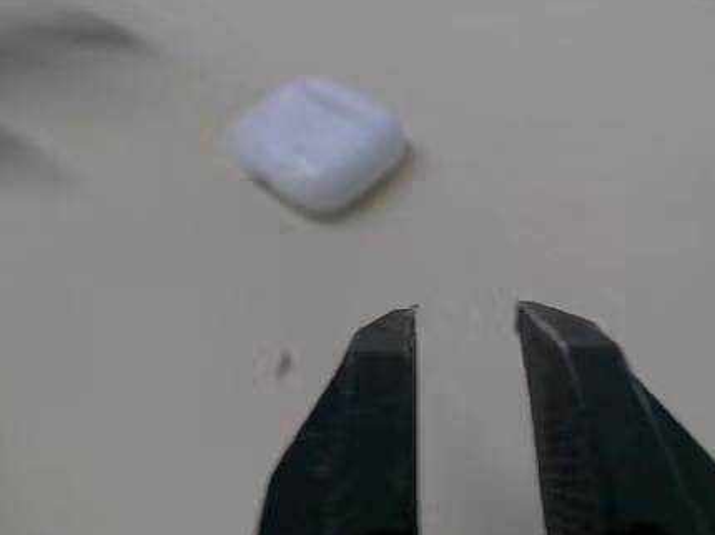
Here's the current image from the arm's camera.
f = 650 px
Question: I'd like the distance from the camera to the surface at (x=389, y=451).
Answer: 2.6 inches

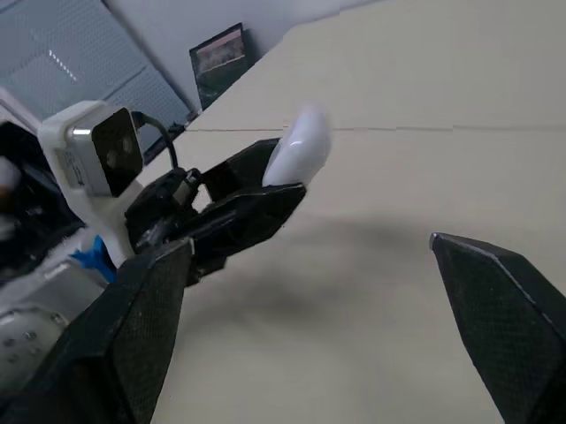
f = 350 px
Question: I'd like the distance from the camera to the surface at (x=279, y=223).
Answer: 6.6 inches

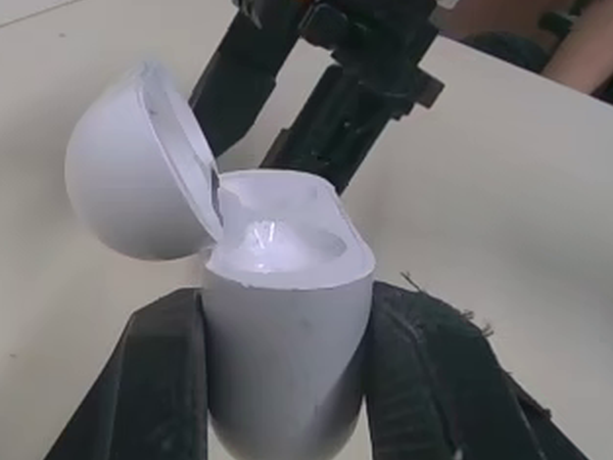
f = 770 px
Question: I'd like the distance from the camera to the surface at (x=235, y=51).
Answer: 10.5 inches

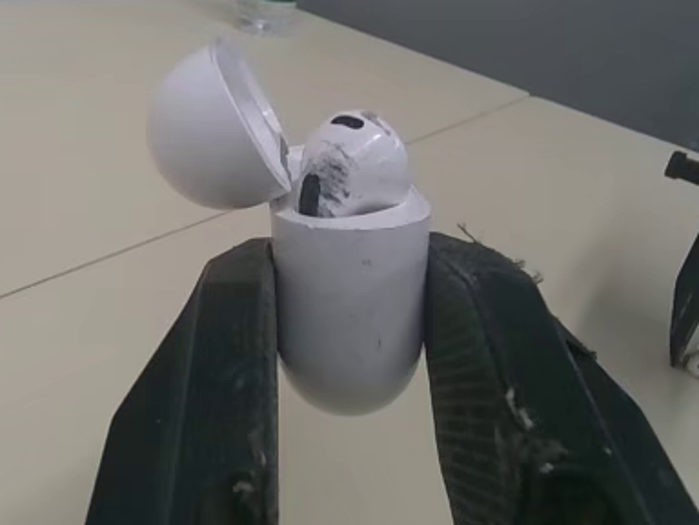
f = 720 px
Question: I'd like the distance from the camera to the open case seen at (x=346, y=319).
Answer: 3.4 inches

